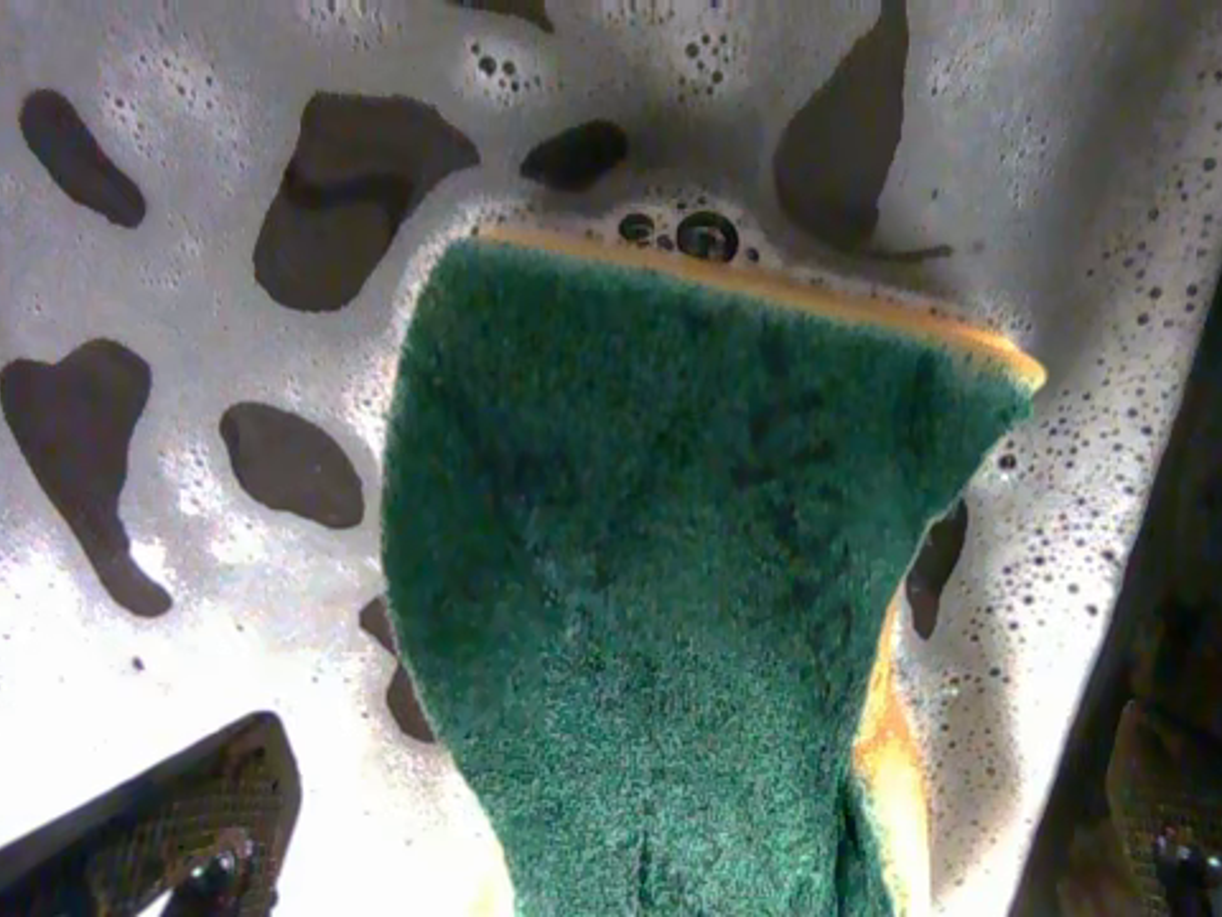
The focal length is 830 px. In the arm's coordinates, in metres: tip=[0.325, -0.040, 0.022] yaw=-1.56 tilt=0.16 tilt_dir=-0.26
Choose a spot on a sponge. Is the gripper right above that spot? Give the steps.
Sponge: pixel (660, 561)
Going straight down, the gripper lands at: (702, 753)
Gap right in the picture ≈ -0.005 m
Gap up in the picture ≈ 0.025 m
Picture right, in the arm's axes = (cos(yaw), sin(yaw)) = (cos(-1.56), sin(-1.56)) = (0.011, -1.000)
Picture up, in the arm's axes = (-sin(yaw), cos(yaw)) = (1.000, 0.011)
Move = gap right × picture right + gap up × picture up = -0.005 × (0.011, -1.000) + 0.025 × (1.000, 0.011) = (0.025, 0.005) m
Target = tip + move = (0.325, -0.040) + (0.025, 0.005) = (0.350, -0.035) m
Length of the move = √(0.025² + 0.005²) = 0.025 m
Lined up (within 0.02 m)? 0.025 ≥ 0.02, so no
